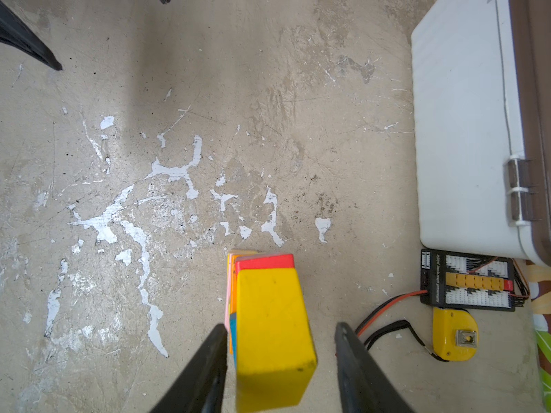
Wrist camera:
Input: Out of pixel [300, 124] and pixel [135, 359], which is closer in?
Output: Out of pixel [300, 124] and pixel [135, 359], closest to the camera is pixel [135, 359].
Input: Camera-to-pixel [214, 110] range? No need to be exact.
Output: The scene depth at pixel [214, 110] is 0.29 m.
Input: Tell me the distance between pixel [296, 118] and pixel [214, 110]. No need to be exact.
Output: The estimated distance from pixel [214, 110] to pixel [296, 118] is 0.10 m.
